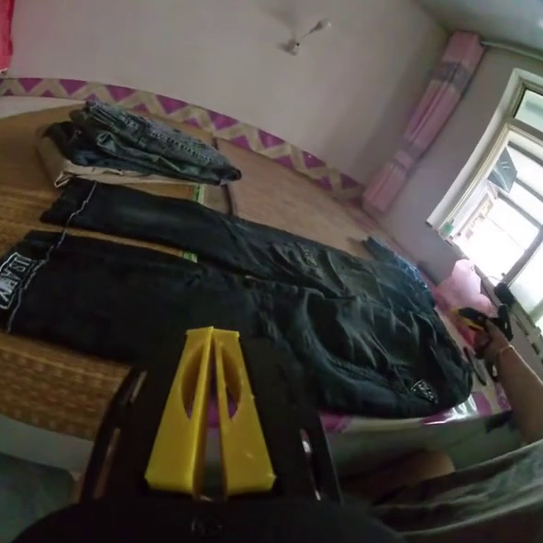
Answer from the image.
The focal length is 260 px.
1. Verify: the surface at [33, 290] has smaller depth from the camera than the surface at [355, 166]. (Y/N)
Y.
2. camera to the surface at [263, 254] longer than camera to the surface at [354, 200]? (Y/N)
N.
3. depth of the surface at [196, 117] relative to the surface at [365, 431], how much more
166.6 cm.
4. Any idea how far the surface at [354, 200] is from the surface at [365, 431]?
268.9 cm.
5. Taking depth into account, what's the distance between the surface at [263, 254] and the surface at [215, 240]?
12.4 cm.
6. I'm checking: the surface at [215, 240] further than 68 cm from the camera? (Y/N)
N.
